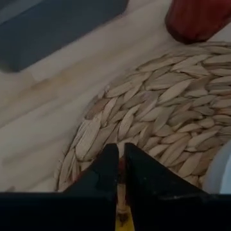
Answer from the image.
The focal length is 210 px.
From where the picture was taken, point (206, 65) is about 237 mm away.
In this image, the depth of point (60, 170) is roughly 204 mm.
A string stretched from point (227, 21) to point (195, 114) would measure 96 mm.
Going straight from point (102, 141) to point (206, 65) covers 142 mm.
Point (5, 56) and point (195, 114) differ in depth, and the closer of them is point (5, 56).
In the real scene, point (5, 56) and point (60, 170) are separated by 121 mm, point to point.
